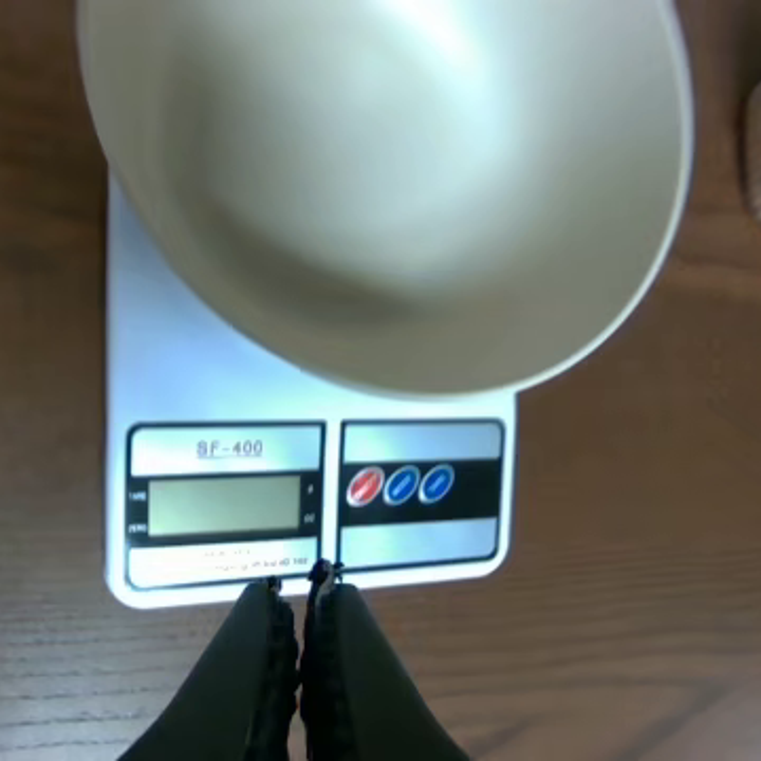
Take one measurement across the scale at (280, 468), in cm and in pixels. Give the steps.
Real span ≈ 15.1 cm
Opposite edges: (109, 396), (515, 399)
Apparent span = √((515 − 109)² + (399 − 396)²) = 406 px
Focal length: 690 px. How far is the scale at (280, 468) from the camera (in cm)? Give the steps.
Distance from the camera = focal length × real span / apparent span = 690 × 15.1 / 406 = 25.7 cm
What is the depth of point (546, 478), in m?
0.29
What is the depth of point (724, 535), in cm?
32.4
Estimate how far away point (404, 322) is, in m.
0.22
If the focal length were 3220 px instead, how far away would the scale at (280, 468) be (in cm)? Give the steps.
Distance from the camera = focal length × real span / apparent span = 3220 × 15.1 / 406 = 119.8 cm
